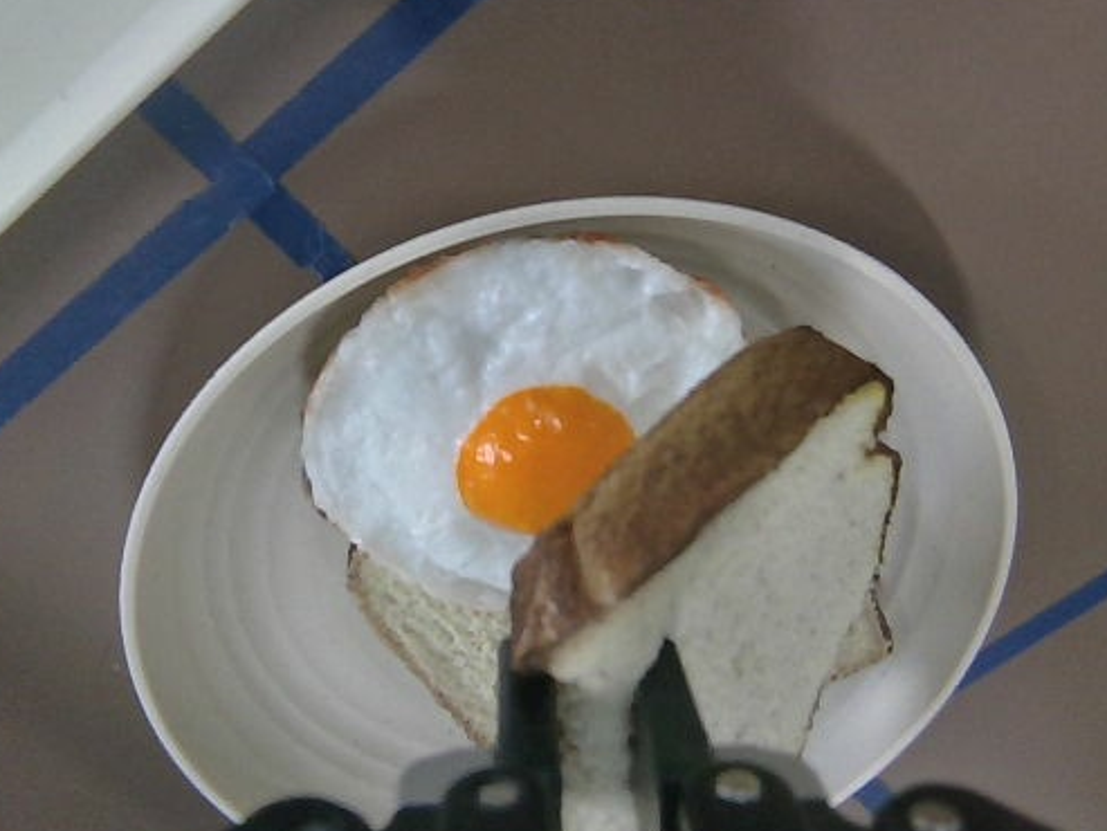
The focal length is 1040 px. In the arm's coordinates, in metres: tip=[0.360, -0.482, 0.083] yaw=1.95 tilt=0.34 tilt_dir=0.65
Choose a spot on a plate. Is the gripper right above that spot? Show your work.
Plate: pixel (272, 695)
Spot straight below the gripper: (588, 709)
Gap right in the picture ~ -0.063 m
Gap up in the picture ~ -0.067 m
Picture right, in the arm's axes = (cos(yaw), sin(yaw)) = (cos(1.95), sin(1.95)) = (-0.370, 0.929)
Picture up, in the arm's axes = (-sin(yaw), cos(yaw)) = (-0.929, -0.370)
Move = gap right * picture right + gap up * picture up = -0.063 * (-0.370, 0.929) + (-0.067) * (-0.929, -0.370) = (0.086, -0.034) m
New position = tip + move = (0.360, -0.482) + (0.086, -0.034) = (0.446, -0.516) m
Distance to move = sqrt(0.086**2 + (-0.034)**2) = 0.092 m
Lined up (within 0.02 m)? 0.092 >= 0.02, so no
